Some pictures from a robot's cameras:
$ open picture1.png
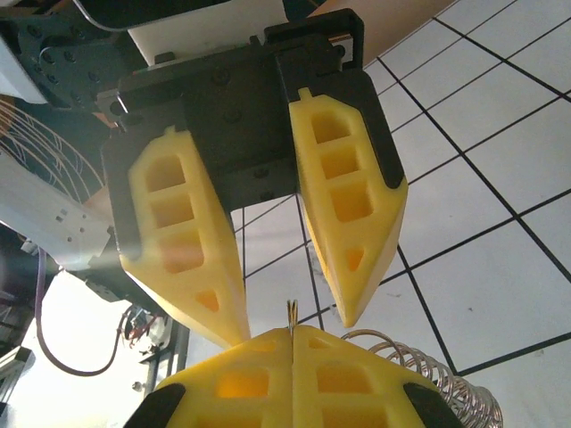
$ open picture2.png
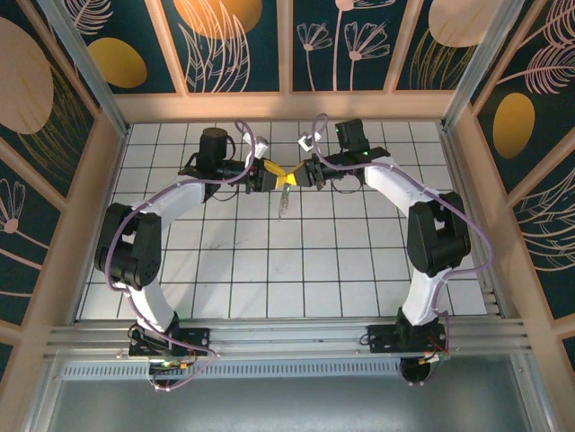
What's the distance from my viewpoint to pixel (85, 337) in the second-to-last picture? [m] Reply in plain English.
From where the picture was taken, pixel (85, 337) in the second-to-last picture is about 0.666m away.
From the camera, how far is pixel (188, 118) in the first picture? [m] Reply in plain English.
The z-distance from the camera to pixel (188, 118) in the first picture is 0.123m.
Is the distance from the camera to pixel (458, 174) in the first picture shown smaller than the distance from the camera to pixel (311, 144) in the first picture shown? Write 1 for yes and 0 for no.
0
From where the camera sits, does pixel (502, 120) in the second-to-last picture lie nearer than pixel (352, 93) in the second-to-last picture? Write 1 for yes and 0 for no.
0
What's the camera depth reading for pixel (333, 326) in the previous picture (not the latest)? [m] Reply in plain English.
The distance from the camera to pixel (333, 326) in the previous picture (not the latest) comes out to 0.343m.
